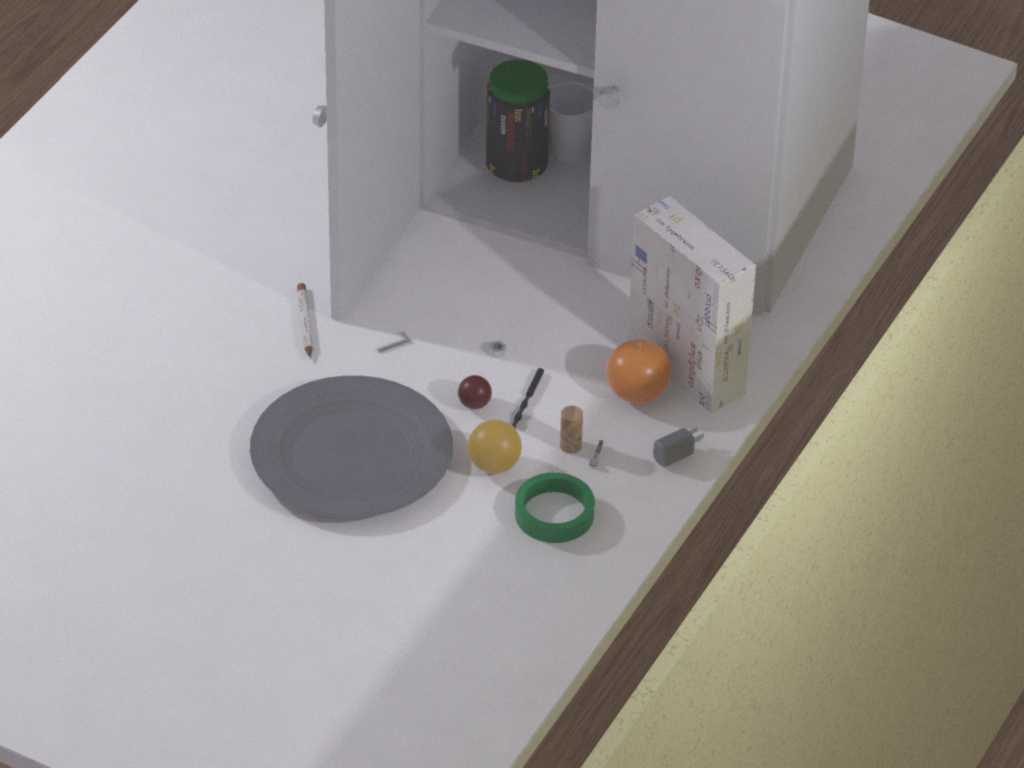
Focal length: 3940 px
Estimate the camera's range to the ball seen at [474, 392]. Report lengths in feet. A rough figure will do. approx. 16 feet
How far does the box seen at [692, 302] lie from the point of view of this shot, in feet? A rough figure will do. approx. 16 feet
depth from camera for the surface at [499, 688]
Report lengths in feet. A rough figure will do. approx. 15 feet
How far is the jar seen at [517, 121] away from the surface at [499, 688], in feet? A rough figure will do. approx. 3 feet
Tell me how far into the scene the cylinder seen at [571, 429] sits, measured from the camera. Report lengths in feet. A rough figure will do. approx. 16 feet
